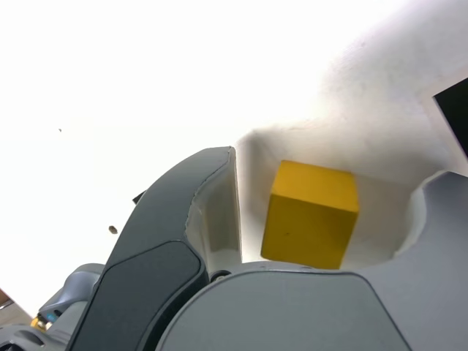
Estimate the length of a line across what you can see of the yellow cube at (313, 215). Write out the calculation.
Physical size ≈ 3.8 cm
Edges: (269, 208), (353, 223)
Size in the image = sqrt((353 - 269)^2 + (223 - 208)^2) = 85 px
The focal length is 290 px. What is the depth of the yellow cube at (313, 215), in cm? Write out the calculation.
Depth = focal length * physical size / size in the image = 290 * 3.8 / 85 = 13.0 cm
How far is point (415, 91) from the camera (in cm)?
13.0
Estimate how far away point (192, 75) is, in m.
0.16
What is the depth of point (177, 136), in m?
0.18
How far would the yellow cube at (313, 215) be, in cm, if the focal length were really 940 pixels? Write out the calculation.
Depth = focal length * physical size / size in the image = 940 * 3.8 / 85 = 42.0 cm
